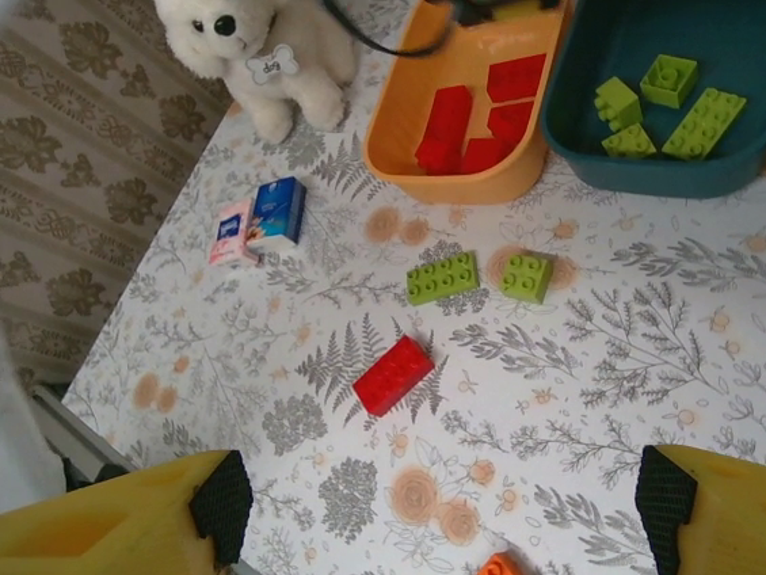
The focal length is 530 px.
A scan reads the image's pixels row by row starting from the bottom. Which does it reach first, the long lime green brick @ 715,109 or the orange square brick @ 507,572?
the orange square brick

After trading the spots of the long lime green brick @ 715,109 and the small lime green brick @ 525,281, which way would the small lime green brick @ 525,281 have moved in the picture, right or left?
right

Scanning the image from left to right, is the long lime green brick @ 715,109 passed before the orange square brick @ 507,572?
no

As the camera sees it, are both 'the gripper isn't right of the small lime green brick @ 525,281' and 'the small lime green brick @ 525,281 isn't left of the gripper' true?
yes

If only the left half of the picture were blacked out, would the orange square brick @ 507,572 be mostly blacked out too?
no

